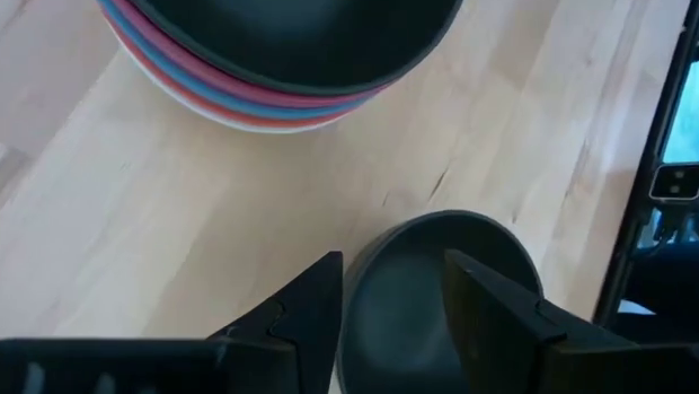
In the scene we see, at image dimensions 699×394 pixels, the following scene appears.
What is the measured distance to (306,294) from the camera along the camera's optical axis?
73mm

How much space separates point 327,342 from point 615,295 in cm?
42.1

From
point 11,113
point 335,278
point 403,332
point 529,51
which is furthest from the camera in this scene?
point 529,51

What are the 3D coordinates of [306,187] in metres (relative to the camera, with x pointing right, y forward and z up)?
(-0.031, 0.263, 0.006)

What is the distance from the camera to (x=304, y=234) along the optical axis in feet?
0.858

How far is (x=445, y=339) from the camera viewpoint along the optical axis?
0.909 feet

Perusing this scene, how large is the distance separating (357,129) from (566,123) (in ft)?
0.766

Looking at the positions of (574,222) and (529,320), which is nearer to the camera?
(529,320)

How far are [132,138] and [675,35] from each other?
1.993ft

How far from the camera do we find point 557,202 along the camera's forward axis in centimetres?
35.9

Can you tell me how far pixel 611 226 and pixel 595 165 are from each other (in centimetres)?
7.0

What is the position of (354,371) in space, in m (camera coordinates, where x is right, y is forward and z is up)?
(0.003, 0.233, -0.112)

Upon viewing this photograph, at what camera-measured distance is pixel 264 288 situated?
0.818 ft

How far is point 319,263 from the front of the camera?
0.090m

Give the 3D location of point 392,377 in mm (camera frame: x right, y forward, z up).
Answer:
(31, 255, -127)

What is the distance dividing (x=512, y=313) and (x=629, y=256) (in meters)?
0.429

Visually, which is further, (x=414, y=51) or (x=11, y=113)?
(x=11, y=113)

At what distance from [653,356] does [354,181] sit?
0.804 ft

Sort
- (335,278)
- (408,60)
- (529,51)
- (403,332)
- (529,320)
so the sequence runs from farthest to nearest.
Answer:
(529,51), (403,332), (408,60), (335,278), (529,320)

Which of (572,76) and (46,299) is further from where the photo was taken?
(572,76)

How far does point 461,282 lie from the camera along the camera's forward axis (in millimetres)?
83

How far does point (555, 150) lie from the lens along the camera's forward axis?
0.360 m

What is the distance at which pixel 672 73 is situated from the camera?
0.435 m
